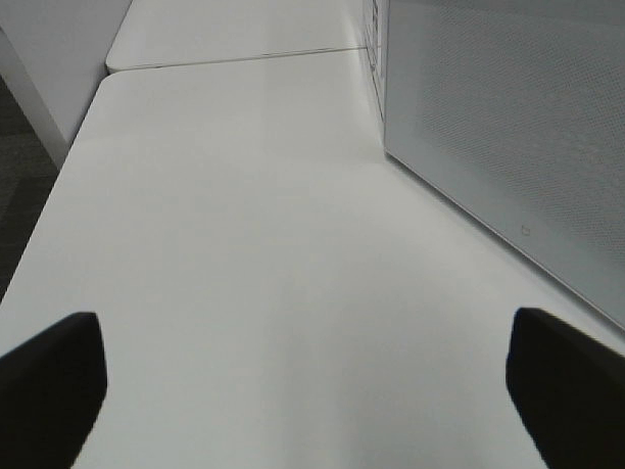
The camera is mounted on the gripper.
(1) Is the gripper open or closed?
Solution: It is open.
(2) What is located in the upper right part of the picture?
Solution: It is a flat grey panel with a finely textured surface.
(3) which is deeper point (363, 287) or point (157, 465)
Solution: Between point (363, 287) and point (157, 465), the greater distance from the camera belongs to point (363, 287).
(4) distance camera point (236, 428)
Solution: Looking through the camera, point (236, 428) is about 36.0 centimeters away.
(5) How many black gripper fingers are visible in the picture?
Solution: Two gripper fingers.
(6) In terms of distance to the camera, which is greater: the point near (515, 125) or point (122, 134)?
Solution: Comparing how far the point near (515, 125) and point (122, 134) are from the camera, the farther is point (122, 134).
